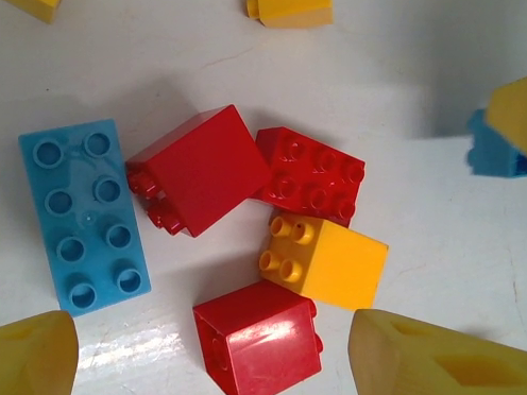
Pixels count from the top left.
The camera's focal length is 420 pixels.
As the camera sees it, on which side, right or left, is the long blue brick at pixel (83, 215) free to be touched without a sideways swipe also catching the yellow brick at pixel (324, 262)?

left

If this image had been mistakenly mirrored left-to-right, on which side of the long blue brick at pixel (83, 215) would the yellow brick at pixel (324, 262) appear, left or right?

left

